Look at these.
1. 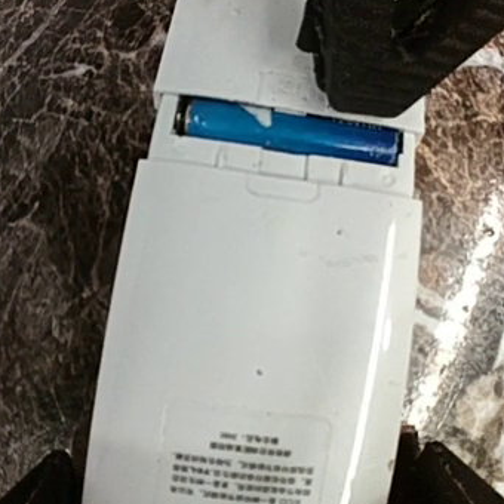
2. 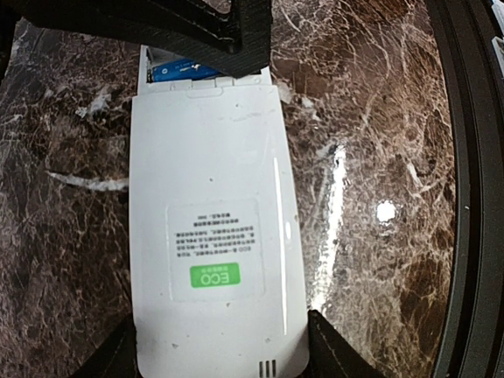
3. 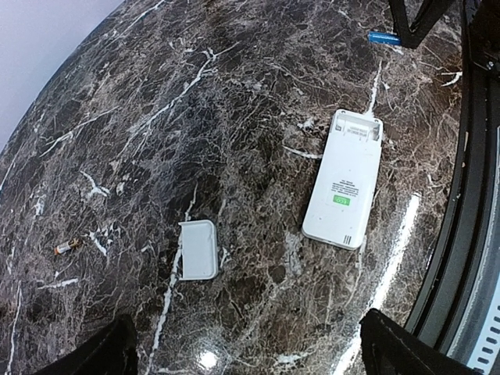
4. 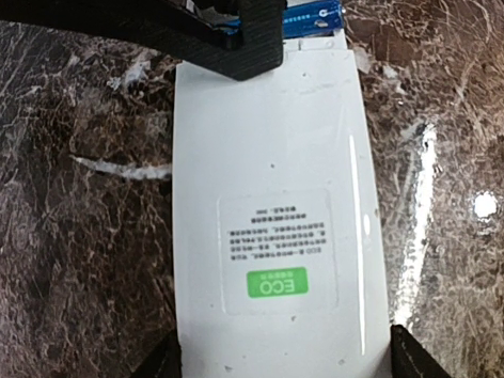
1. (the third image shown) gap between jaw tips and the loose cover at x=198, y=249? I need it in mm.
Approximately 159 mm.
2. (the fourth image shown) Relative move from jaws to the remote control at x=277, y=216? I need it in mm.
Roughly 3 mm to the left, 36 mm up and 14 mm forward.
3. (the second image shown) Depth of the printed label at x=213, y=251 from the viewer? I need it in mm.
Approximately 88 mm.
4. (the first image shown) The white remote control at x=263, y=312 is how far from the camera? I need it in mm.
Approximately 85 mm.
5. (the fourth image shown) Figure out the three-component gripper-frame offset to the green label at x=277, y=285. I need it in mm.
The green label at x=277, y=285 is 3 mm to the left, 23 mm up and 2 mm forward.
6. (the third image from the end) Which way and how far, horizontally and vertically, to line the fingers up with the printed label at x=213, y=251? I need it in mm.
Slide 3 mm to the left and 29 mm up.
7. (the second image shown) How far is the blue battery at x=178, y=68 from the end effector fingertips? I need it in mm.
approx 96 mm
